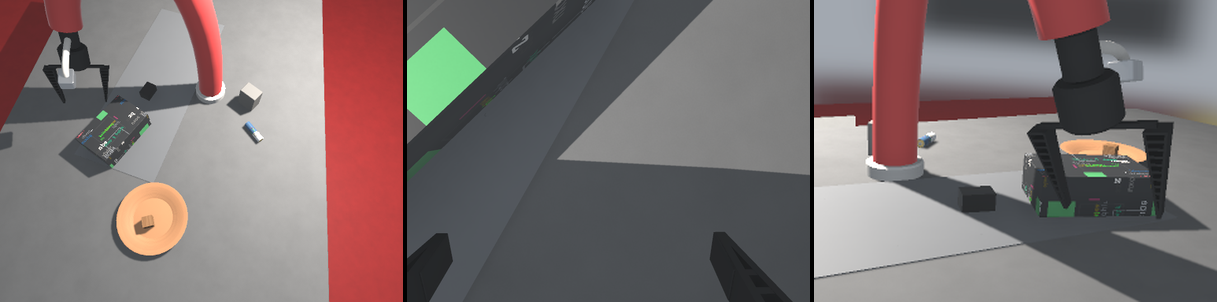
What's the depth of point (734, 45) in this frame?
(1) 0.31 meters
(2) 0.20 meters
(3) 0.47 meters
2

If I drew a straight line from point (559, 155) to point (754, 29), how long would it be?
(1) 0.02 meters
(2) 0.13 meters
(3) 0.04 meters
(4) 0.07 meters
2

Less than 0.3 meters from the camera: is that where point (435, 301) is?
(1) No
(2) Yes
2

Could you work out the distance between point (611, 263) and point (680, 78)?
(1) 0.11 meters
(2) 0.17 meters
1

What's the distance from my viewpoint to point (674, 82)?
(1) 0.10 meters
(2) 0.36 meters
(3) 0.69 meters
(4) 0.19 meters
4

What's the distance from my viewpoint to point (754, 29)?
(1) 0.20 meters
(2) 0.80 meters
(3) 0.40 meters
1

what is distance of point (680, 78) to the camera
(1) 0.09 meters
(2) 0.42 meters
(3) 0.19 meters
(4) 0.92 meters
3

